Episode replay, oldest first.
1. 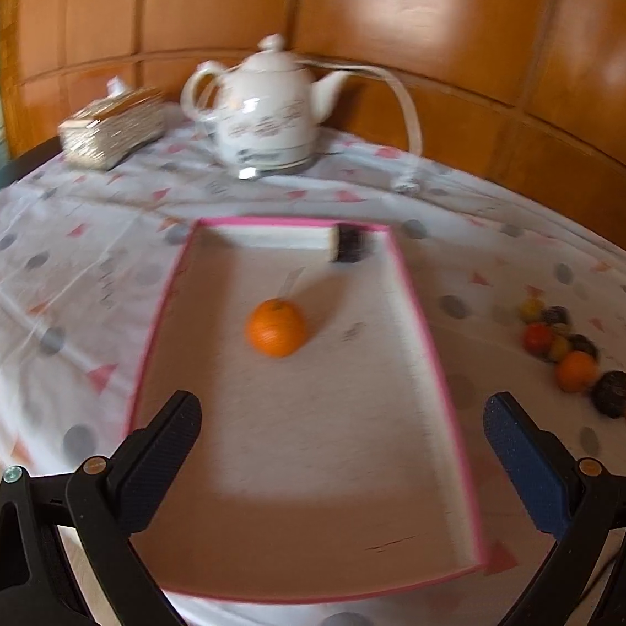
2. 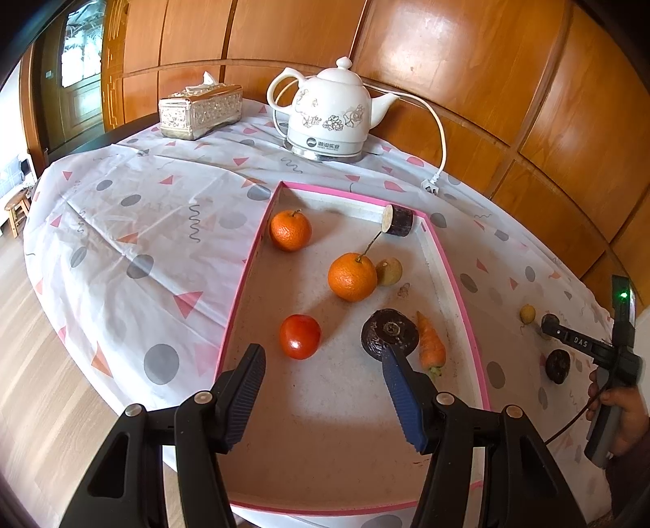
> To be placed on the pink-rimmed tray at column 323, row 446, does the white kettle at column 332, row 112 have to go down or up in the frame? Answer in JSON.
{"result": "down"}
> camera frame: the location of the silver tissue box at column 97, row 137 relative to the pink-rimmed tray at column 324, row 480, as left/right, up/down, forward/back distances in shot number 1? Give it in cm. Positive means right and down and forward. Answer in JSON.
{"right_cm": -36.1, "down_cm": -34.6, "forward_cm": 20.2}
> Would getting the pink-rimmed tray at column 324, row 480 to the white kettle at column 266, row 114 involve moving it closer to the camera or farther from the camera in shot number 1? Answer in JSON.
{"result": "farther"}
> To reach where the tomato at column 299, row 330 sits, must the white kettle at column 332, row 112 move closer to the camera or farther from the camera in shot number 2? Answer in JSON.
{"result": "closer"}
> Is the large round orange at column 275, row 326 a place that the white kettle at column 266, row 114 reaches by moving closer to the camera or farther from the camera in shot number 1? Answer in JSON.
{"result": "closer"}
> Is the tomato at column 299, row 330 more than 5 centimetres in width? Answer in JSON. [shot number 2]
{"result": false}
